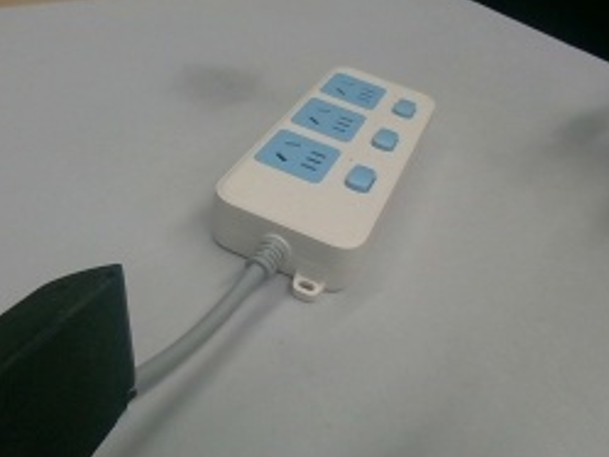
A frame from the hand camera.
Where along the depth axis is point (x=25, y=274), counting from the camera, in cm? about 22.1 centimeters
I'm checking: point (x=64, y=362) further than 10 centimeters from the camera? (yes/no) no
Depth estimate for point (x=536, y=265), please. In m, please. about 0.275 meters
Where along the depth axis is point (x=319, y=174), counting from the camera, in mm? about 252 millimeters
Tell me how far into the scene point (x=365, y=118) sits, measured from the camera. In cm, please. about 30.1 centimeters
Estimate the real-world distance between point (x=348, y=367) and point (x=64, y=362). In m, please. about 0.150 meters
